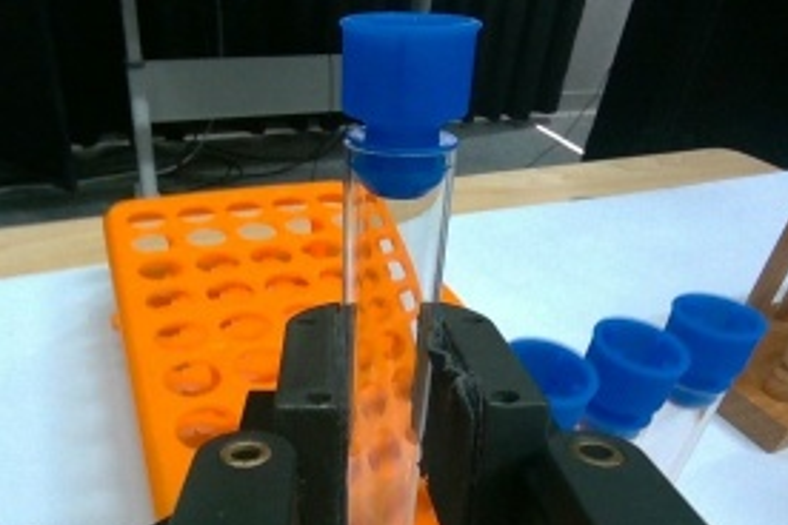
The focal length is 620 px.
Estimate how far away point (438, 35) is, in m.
0.060
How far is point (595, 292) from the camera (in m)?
0.345
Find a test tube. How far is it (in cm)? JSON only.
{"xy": [406, 49], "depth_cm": 6.0}
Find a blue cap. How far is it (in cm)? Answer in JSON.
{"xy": [715, 323], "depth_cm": 11.7}
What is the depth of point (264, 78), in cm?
161.1
